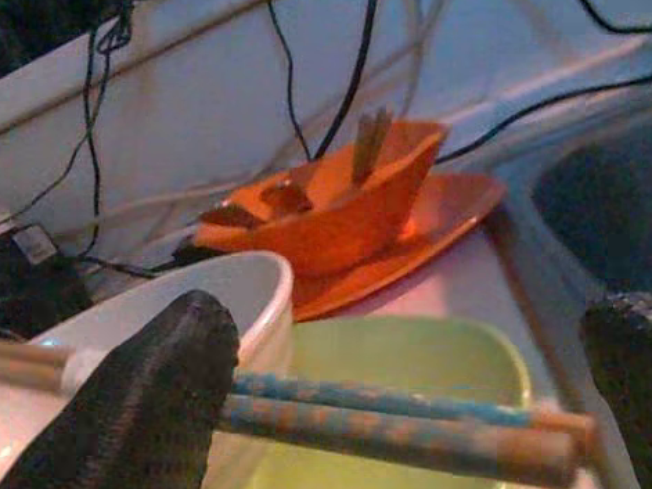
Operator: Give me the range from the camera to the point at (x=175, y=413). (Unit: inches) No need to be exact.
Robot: 3 inches
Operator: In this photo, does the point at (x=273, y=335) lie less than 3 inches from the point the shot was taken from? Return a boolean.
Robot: false
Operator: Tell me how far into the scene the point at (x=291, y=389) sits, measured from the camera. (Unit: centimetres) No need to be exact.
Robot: 10 centimetres
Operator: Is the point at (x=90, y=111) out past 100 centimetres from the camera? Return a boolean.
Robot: false
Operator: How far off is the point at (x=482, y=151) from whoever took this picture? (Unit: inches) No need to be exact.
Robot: 19 inches
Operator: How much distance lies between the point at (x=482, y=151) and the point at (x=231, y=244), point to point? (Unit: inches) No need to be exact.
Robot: 10 inches
